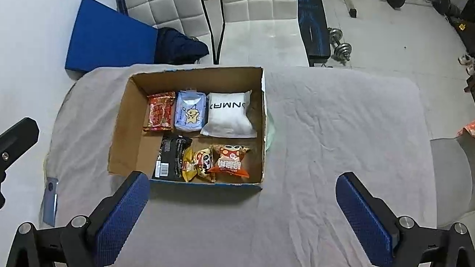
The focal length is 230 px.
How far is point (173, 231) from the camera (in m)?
0.437
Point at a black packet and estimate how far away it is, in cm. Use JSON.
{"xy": [170, 158], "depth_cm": 49.9}
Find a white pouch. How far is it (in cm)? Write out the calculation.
Position in the image: (230, 112)
Edge pixels: (226, 93), (228, 137)
Apparent span = √((228 − 226)² + (137 − 93)²) = 44 px
Physical span ≈ 10.1 cm
Depth = focal length × physical span / apparent span = 230 × 10.1 / 44 = 52.8 cm
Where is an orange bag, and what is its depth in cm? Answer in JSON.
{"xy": [230, 159], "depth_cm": 45.2}
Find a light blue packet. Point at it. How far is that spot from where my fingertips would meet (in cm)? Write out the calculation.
Where the fingertips would meet: at (241, 171), depth ≈ 12.9 cm
Light blue packet: at (191, 111), depth ≈ 54.5 cm
Ahead = object depth − fingertip depth = 54.5 − 12.9 = 41.6 cm
Right of the fingertips ≈ -12.0 cm
Down from the fingertips ≈ -3.0 cm
Total distance = √(ahead² + right² + down²) = √(41.6² + (-12.0)² + (-3.0)²) = 43.4 cm
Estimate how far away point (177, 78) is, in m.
0.528
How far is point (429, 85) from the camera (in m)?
1.327
